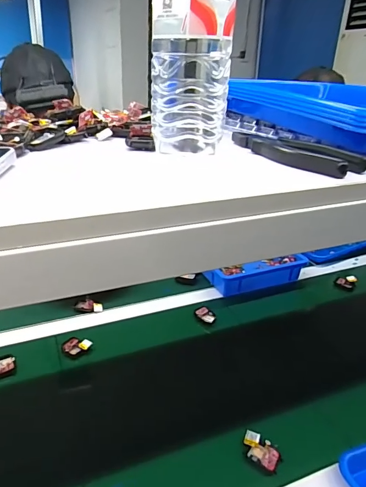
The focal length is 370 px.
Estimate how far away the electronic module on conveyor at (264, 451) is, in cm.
52.1
